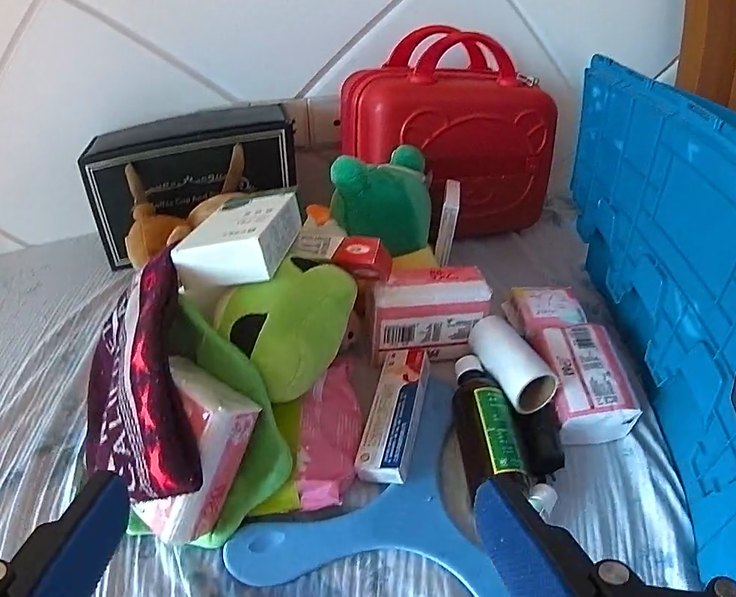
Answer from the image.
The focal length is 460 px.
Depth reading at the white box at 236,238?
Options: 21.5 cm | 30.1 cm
30.1 cm
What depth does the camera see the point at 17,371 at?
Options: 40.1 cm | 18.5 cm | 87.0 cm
40.1 cm
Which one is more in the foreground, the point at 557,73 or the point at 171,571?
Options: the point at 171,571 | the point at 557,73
the point at 171,571
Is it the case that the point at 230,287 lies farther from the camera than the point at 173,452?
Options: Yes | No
Yes
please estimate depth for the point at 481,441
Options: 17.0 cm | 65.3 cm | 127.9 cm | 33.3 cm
33.3 cm
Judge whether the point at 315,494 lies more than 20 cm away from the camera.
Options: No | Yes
Yes
